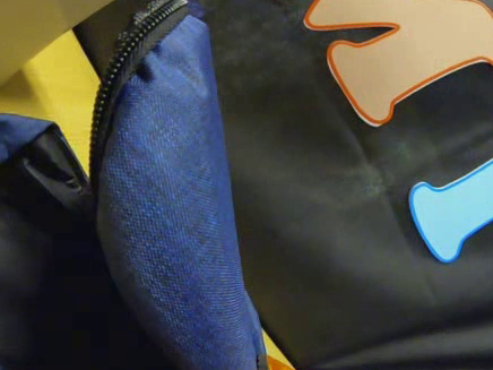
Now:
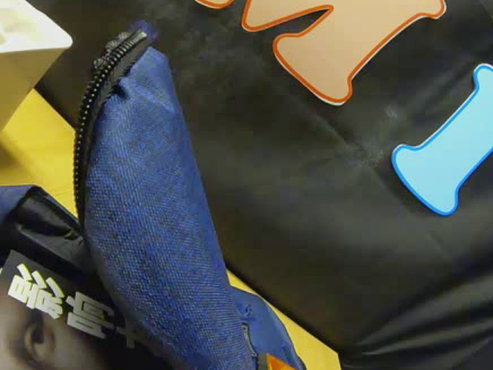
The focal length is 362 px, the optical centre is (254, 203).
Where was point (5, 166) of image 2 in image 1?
[21, 97]
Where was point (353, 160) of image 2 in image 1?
[371, 184]
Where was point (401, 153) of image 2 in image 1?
[421, 190]
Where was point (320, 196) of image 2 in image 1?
[327, 212]
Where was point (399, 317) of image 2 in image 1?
[365, 350]
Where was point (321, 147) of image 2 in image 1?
[344, 163]
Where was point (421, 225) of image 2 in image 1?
[417, 266]
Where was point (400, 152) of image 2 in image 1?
[420, 189]
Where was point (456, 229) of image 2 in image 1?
[449, 277]
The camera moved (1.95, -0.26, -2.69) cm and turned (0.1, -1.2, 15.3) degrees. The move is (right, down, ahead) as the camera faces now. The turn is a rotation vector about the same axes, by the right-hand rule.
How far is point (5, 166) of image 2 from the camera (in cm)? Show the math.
In image 1: (21, 97)
Lens distortion: too large to triangulate
Depth by eye ≈ 37.9 cm
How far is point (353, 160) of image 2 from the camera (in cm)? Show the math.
In image 1: (371, 184)
Lens distortion: too large to triangulate
Depth by eye ≈ 56.9 cm
